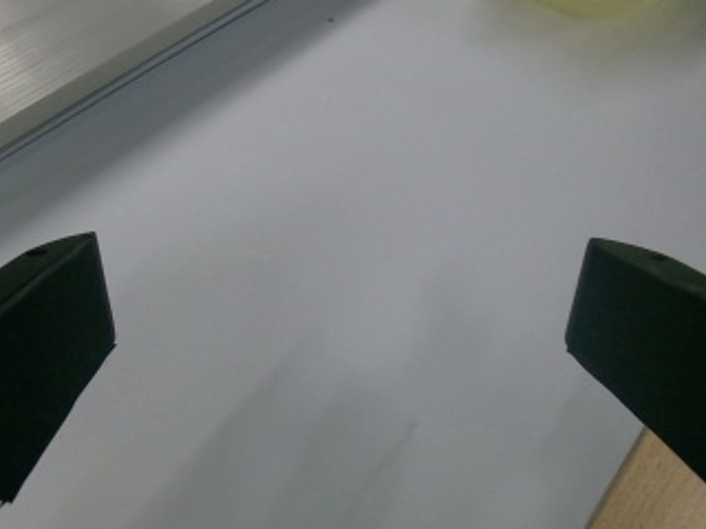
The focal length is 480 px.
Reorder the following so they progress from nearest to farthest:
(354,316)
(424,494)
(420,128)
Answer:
(424,494) < (354,316) < (420,128)

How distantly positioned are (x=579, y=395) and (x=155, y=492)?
11.8 centimetres

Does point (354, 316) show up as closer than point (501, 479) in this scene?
No

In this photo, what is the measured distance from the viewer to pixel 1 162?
0.615 ft

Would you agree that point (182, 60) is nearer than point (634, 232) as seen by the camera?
No

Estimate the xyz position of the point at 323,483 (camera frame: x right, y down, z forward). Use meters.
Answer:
(-0.008, 0.057, 0.123)

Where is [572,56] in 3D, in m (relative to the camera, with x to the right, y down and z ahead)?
(0.100, -0.095, 0.229)

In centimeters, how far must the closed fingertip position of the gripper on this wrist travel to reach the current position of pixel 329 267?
5.0

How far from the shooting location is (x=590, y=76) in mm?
220

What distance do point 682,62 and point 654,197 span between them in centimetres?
8.8

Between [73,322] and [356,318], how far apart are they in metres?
0.088

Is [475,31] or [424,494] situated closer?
[424,494]

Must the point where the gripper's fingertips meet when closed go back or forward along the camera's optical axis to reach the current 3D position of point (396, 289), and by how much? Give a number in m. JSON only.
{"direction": "forward", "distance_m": 0.045}

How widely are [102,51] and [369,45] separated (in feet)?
0.407

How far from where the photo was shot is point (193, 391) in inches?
5.35

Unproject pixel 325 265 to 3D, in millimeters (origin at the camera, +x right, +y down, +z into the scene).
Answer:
(-10, 0, 162)

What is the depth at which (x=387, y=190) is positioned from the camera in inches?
7.14

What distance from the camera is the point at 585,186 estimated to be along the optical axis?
18.4 centimetres

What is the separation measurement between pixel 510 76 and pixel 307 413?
0.174 meters

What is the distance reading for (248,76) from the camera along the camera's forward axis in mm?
220

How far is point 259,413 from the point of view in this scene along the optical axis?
13.3 cm

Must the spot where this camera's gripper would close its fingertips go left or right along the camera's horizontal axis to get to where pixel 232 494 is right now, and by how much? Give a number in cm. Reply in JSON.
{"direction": "left", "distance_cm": 3.0}

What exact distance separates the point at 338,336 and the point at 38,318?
90 millimetres

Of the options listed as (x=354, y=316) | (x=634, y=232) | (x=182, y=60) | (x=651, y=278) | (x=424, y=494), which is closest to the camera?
(x=651, y=278)

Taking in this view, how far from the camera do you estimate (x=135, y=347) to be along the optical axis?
0.469 feet

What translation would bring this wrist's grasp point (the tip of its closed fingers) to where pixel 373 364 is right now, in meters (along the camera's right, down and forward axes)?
(0.007, 0.028, 0.030)

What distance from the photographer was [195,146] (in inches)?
7.63
